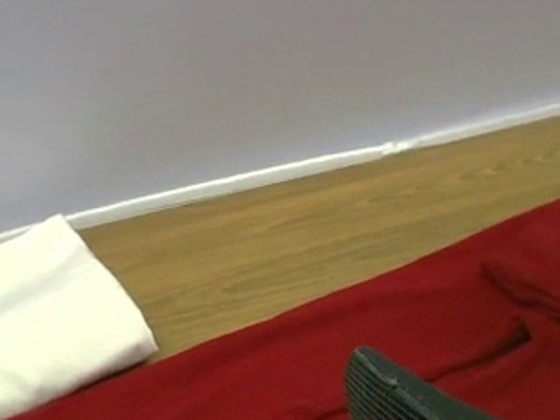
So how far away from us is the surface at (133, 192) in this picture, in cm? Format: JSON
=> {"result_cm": 71.9}
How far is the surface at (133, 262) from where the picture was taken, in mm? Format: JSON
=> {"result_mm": 633}
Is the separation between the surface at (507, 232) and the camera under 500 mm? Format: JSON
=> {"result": false}
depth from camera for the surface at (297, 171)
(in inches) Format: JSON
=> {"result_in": 29.1}
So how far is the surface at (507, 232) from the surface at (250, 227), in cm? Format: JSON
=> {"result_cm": 22.1}
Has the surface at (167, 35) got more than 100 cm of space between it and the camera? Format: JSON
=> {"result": false}
